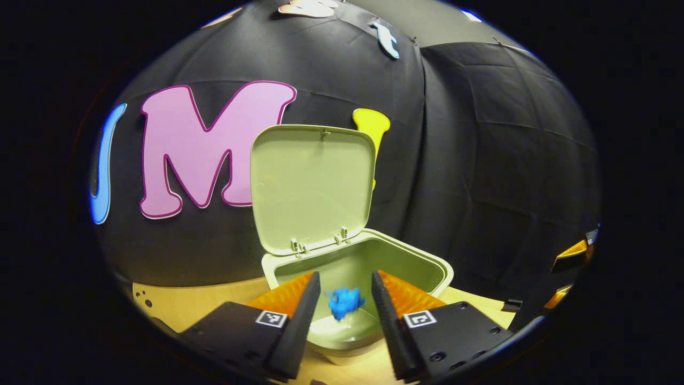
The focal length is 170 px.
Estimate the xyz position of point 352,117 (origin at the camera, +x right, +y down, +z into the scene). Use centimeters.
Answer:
(2.5, -24.3, 41.7)

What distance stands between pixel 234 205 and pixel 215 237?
4.06 inches

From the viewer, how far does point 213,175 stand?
252 mm

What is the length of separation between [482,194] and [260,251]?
0.818m

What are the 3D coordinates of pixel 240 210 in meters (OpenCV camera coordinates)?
(-0.213, 0.031, 0.308)

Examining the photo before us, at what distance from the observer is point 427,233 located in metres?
0.713

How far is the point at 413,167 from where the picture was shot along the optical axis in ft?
2.255

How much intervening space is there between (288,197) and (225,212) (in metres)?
0.193

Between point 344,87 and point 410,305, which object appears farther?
point 344,87

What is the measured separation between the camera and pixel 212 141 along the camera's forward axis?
23.0cm

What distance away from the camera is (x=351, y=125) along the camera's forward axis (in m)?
0.424

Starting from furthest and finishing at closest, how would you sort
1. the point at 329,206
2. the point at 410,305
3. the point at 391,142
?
the point at 391,142, the point at 329,206, the point at 410,305

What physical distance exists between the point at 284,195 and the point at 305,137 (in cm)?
8.7

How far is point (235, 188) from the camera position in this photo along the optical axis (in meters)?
0.287

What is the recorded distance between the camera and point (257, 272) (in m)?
0.379

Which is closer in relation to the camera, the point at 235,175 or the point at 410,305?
the point at 410,305

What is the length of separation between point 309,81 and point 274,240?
1.272 feet

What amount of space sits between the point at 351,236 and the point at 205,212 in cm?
29.7

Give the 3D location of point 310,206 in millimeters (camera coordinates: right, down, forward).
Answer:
(-44, 14, 230)

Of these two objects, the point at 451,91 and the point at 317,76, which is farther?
the point at 451,91

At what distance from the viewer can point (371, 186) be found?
281mm

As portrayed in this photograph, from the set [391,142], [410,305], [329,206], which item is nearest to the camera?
[410,305]

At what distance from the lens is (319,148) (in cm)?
21.3
